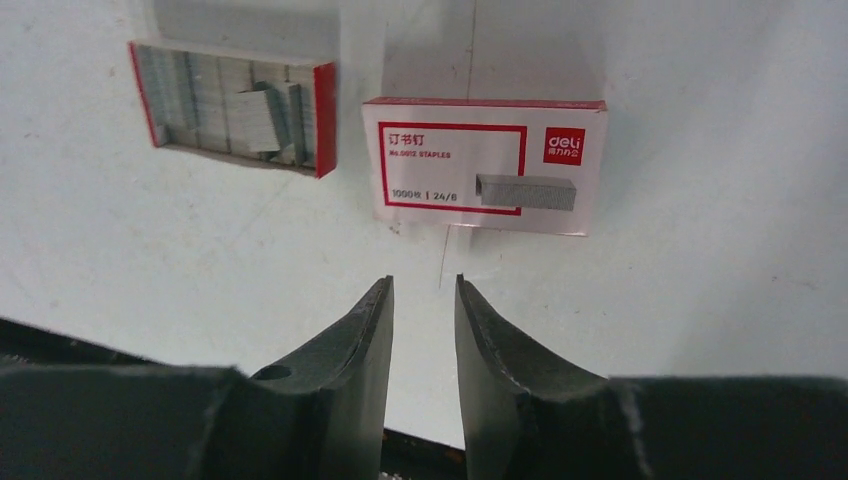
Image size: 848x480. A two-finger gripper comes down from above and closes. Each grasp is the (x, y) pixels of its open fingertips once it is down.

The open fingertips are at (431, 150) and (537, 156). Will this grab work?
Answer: No

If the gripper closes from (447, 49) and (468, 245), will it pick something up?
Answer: Yes

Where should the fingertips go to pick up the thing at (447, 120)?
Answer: [[479, 242], [484, 56]]

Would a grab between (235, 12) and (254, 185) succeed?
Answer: Yes

